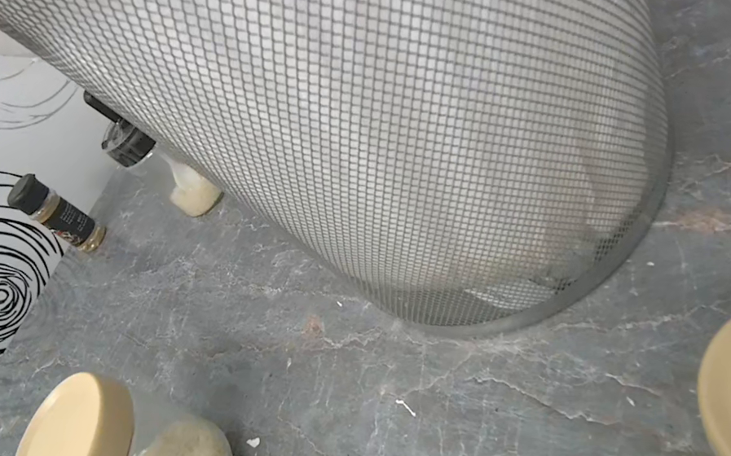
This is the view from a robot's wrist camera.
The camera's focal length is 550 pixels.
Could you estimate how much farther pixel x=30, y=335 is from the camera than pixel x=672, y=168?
33.0 centimeters
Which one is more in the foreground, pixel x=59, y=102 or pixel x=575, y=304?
pixel x=575, y=304
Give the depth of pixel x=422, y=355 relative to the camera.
33.1 centimeters
